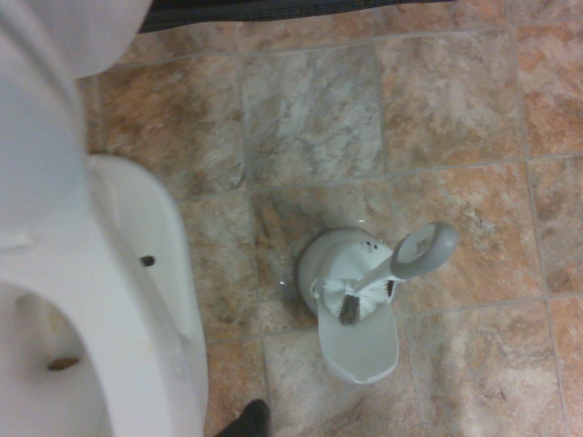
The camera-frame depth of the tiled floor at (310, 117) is 32 inches.
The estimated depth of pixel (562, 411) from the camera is 31 inches.
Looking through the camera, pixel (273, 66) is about 33 inches away.
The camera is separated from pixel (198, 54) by 33 inches.
